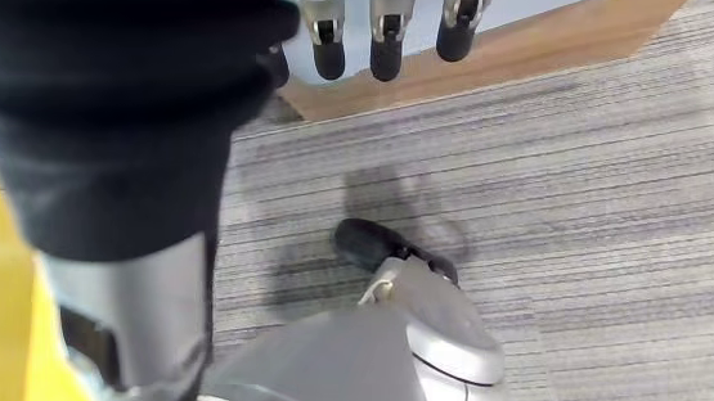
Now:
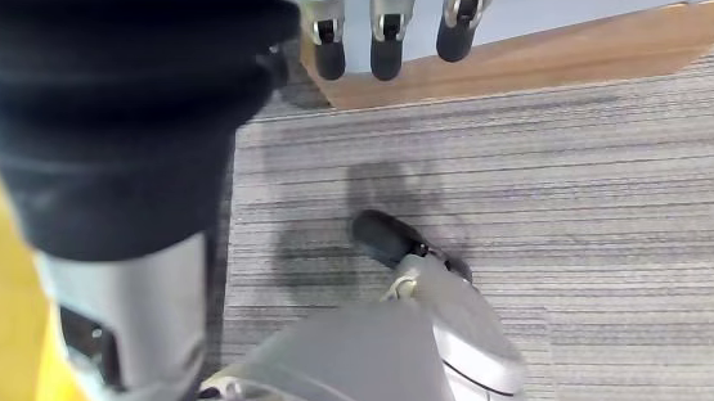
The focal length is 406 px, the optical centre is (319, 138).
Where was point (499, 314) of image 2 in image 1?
[486, 308]
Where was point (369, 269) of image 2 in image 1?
[356, 277]
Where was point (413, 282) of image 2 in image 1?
[389, 284]
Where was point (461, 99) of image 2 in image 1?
[429, 100]
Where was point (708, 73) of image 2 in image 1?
[661, 52]
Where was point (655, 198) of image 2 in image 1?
[624, 178]
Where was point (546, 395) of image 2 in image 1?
[541, 385]
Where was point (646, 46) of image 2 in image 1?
[598, 33]
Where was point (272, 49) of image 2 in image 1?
on the gripper
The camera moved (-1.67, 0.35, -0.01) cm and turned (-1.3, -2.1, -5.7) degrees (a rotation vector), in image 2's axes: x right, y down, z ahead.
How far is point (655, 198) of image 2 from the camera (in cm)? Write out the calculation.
In image 1: (624, 178)
Lens distortion: small
Corrected for the turn = (624, 178) rotated by (1.3, 2.1, 5.7) degrees = (642, 201)
Shift in x = 642 - 655 = -13 px
Pixels from centre = 642 - 319 = 323 px
Depth = (focal length * move right - pixels from centre * move ahead) / shift = (406 * (-1.67) - 323 * (-0.01)) / (-13) = (-678.02 - (-3.23)) / (-13) = -674.79 / (-13) = 51.9 cm
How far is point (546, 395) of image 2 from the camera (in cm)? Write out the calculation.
In image 1: (541, 385)
Lens distortion: small
Corrected for the turn = (541, 385) rotated by (1.3, 2.1, 5.7) degrees = (532, 399)
Shift in x = 532 - 546 = -14 px
Pixels from centre = 532 - 319 = 213 px
Depth = (focal length * move right - pixels from centre * move ahead) / shift = (406 * (-1.67) - 213 * (-0.01)) / (-14) = (-678.02 - (-2.13)) / (-14) = -675.89 / (-14) = 48.3 cm
